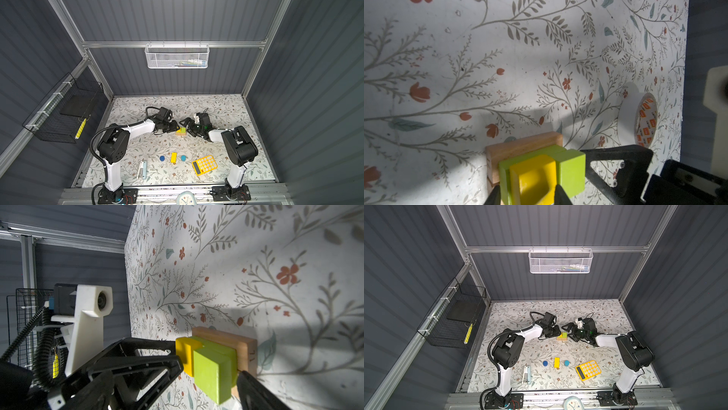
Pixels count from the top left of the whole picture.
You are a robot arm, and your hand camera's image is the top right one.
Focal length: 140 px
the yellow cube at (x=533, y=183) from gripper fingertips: 0.009 m
